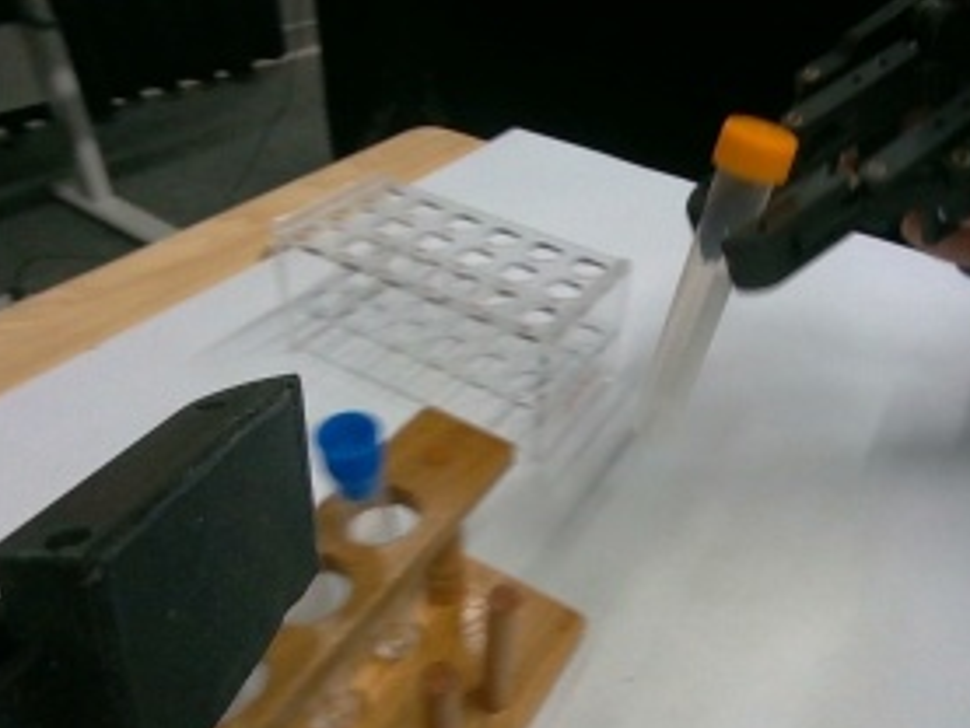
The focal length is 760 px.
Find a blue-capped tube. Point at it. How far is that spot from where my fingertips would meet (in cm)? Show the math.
Where the fingertips would meet: at (656, 432), depth ≈ 11.4 cm
Blue-capped tube: at (348, 449), depth ≈ 18.5 cm
Forward = object depth − fingertip depth = 18.5 − 11.4 = 7.1 cm
Right of the fingertips ≈ -6.9 cm
Down from the fingertips ≈ 0.9 cm
Distance = √(forward² + right² + down²) = √(7.1² + (-6.9)² + 0.9²) = 9.9 cm
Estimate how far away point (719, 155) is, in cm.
20.9
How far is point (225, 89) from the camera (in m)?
2.313
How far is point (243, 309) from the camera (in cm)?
42.7
